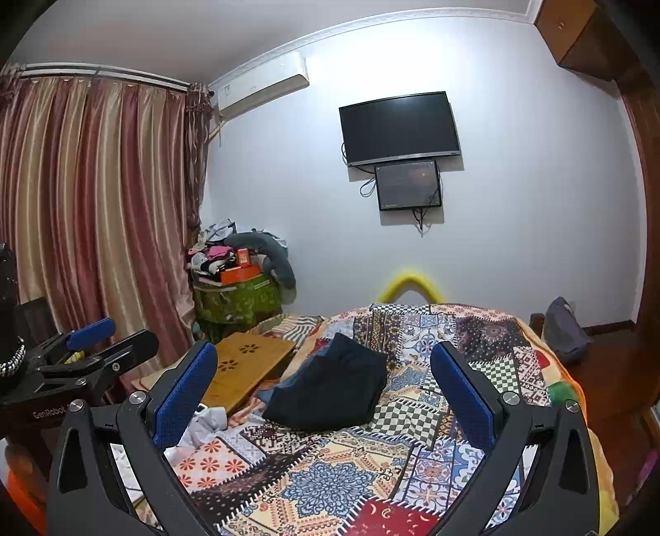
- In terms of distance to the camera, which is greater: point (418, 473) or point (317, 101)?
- point (317, 101)
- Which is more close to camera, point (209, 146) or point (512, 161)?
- point (512, 161)
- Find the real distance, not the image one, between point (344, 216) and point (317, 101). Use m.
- 0.90m
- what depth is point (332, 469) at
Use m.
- 0.31m
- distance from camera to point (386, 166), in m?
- 1.44m
